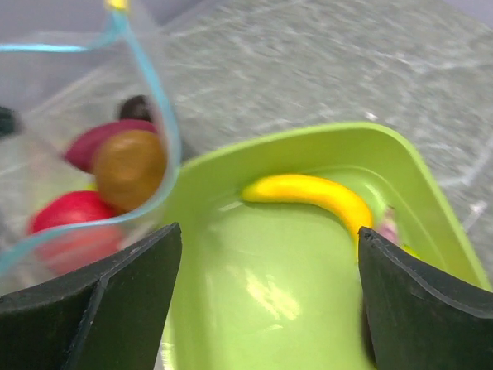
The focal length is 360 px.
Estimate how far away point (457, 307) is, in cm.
6.8
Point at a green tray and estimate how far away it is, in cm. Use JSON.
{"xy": [260, 333], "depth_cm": 37.1}
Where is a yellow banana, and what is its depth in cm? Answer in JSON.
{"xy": [302, 189], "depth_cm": 40.4}
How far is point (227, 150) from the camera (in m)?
0.38
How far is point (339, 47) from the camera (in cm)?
54.8
